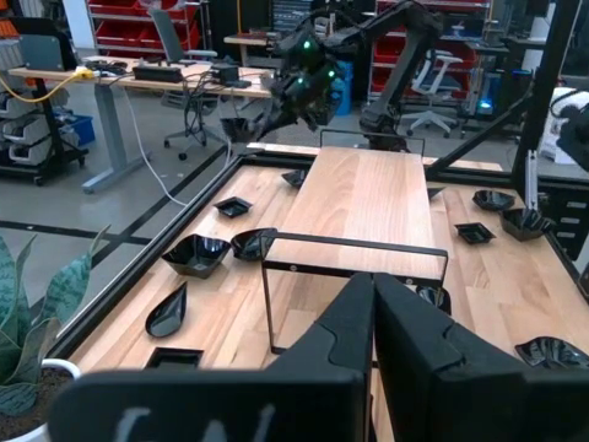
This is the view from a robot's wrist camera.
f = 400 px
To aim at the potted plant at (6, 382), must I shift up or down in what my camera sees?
Move down in the image.

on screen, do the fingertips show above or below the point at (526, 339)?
In the shot, the fingertips are above the point at (526, 339).

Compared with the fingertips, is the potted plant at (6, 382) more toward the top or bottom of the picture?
The potted plant at (6, 382) is closer to the bottom edge than the fingertips.

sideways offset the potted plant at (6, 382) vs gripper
29.3 cm left to line up with the potted plant at (6, 382).

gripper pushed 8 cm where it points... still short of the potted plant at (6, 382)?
Yes

